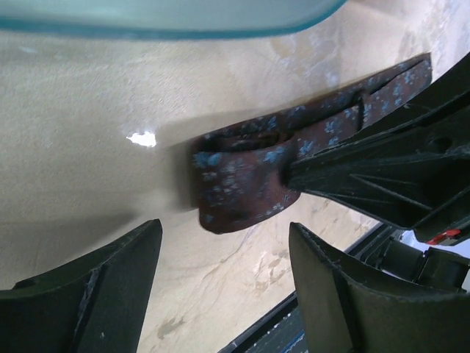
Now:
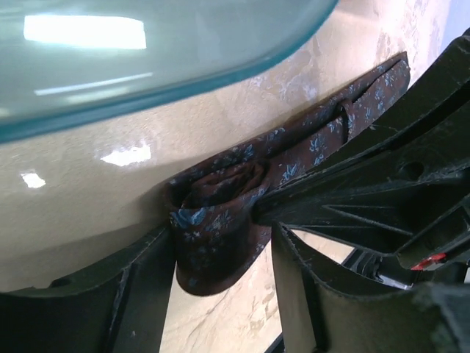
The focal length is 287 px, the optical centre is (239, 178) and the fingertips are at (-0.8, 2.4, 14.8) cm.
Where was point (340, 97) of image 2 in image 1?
[359, 87]
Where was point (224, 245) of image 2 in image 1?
[235, 189]
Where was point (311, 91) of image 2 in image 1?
[332, 78]
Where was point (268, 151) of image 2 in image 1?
[288, 126]
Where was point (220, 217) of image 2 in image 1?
[234, 163]
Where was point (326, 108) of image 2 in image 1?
[344, 95]
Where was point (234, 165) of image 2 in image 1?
[259, 132]
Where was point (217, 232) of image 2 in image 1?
[230, 175]
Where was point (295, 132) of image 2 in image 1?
[314, 112]
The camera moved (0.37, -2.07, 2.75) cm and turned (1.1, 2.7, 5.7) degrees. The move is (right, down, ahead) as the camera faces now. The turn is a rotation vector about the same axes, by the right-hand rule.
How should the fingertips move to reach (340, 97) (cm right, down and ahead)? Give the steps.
Match in image 1: (359, 87)
Lens distortion: small
With the camera's turn undone = (359, 87) rotated by (-1.1, -2.7, -5.7) degrees = (334, 84)
Parallax in y = 84 − 97 = -13 px
Pixels from centre = 84 − 178 = -94 px
Depth = (focal length × move down − pixels from centre × move ahead) ÷ parallax = (287 × (-2.07) − (-94) × 2.75) ÷ (-13) = (-594.09 − (-258.5)) ÷ (-13) = -335.59 ÷ (-13) = 25.8 cm
Right of the camera = (x − centre x) × depth ÷ focal length = (340 − 239) × 25.8 ÷ 287 = 9.1 cm
Down from the camera = (y − centre y) × depth ÷ focal length = (97 − 178) × 25.8 ÷ 287 = -7.3 cm
Offset = (right, down, depth) − fingertips = (9.1, -7.3, 25.8) − (-0.8, 2.4, 14.8) = (9.9, -9.7, 11.0) cm
If I closed now, would that point be between the fingertips? no
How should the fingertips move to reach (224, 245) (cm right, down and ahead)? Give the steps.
Match in image 1: (235, 189)
Lens distortion: small
With the camera's turn undone = (235, 189) rotated by (-1.1, -2.7, -5.7) degrees = (223, 196)
Parallax in y = 196 − 245 = -49 px
Pixels from centre = 196 − 178 = 18 px
Depth = (focal length × move down − pixels from centre × move ahead) ÷ parallax = (287 × (-2.07) − 18 × 2.75) ÷ (-49) = (-594.09 − 49.5) ÷ (-49) = -643.59 ÷ (-49) = 13.1 cm
Right of the camera = (x − centre x) × depth ÷ focal length = (224 − 239) × 13.1 ÷ 287 = -0.7 cm
Down from the camera = (y − centre y) × depth ÷ focal length = (245 − 178) × 13.1 ÷ 287 = 3.1 cm
Offset = (right, down, depth) − fingertips = (-0.7, 3.1, 13.1) − (-0.8, 2.4, 14.8) = (0.1, 0.7, -1.7) cm
If I closed now, would that point be between the fingertips? yes
